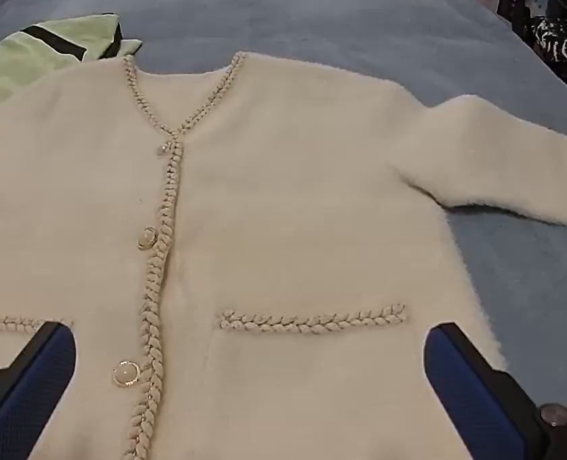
What's the depth to the surface at (342,15)?
(A) 122.6 cm (B) 67.6 cm
Answer: B
If I'm looking through this camera, how far away is the surface at (412,182)?
(A) 64.7 cm (B) 40.1 cm
Answer: B
Depth comparison between the surface at (382,139) and the surface at (275,383): which is farther?
(A) the surface at (382,139) (B) the surface at (275,383)
Answer: A
How far is the surface at (33,203) from where the picture was taken?
(A) 38.6 cm (B) 81.3 cm
Answer: A
Please give distance of the surface at (33,203) from the surface at (382,139).
(A) 161.3 cm (B) 62.3 cm (C) 38.7 cm (D) 100.2 cm
Answer: C
please estimate depth for the surface at (348,239)
(A) 20.7 cm (B) 35.9 cm (C) 6.9 cm (D) 12.0 cm
Answer: B
